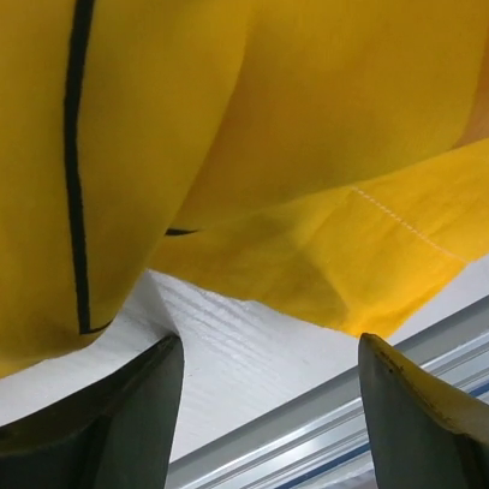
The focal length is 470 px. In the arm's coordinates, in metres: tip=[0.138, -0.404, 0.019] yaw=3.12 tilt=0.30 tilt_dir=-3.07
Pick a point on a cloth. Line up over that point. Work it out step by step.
Cloth: at (344, 149)
Going straight down, the gripper lands at: (261, 324)
Error right in the picture ≈ 0.010 m
Error up in the picture ≈ 0.077 m
Picture right, in the arm's axes = (cos(yaw), sin(yaw)) = (cos(3.12), sin(3.12)) = (-1.000, 0.022)
Picture up, in the arm's axes = (-sin(yaw), cos(yaw)) = (-0.022, -1.000)
Move = error right × picture right + error up × picture up = 0.010 × (-1.000, 0.022) + 0.077 × (-0.022, -1.000) = (-0.012, -0.077) m
New position = tip + move = (0.138, -0.404) + (-0.012, -0.077) = (0.126, -0.481) m
Distance to move = √((-0.012)² + (-0.077)²) = 0.078 m
Already lined up (within 0.02 m)? 0.078 ≥ 0.02, so no
